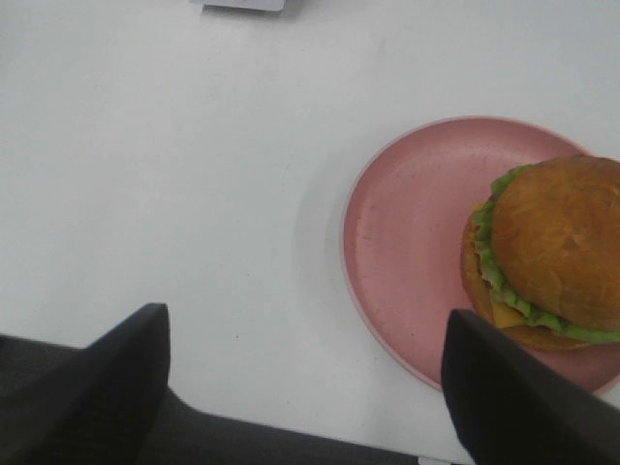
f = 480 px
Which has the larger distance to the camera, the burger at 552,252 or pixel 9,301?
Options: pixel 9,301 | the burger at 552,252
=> pixel 9,301
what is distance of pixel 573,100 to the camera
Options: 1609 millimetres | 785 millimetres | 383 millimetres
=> 383 millimetres
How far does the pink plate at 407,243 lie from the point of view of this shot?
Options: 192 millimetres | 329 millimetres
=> 329 millimetres
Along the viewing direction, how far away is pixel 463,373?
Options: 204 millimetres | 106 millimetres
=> 106 millimetres
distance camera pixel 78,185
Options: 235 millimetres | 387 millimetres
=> 387 millimetres
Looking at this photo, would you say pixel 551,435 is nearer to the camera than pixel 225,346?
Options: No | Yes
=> Yes
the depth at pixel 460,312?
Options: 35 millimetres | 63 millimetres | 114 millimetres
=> 114 millimetres
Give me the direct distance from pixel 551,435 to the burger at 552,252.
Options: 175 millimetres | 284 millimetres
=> 175 millimetres
